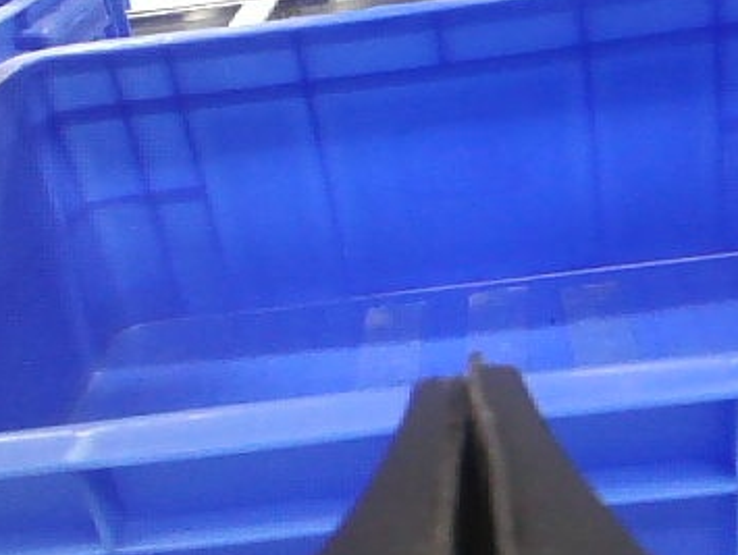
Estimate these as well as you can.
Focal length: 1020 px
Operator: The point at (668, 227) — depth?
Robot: Roughly 0.532 metres.
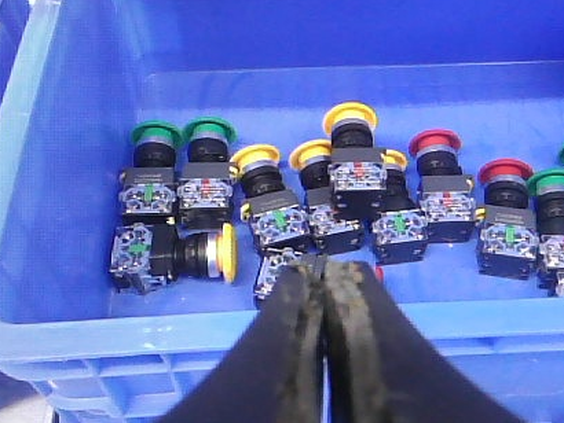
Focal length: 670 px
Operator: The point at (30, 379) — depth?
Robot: Roughly 0.286 metres.
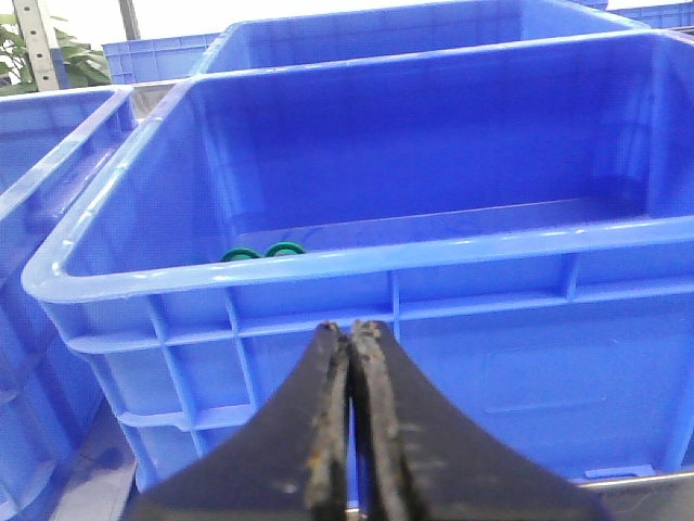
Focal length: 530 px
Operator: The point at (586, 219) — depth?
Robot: Roughly 0.508 metres.
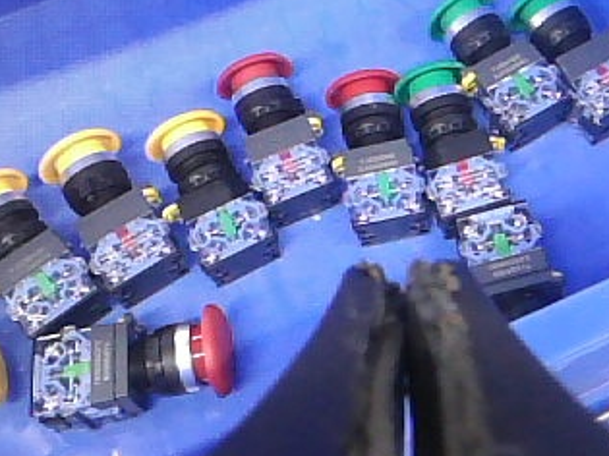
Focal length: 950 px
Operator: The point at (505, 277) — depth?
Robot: Roughly 0.394 metres.
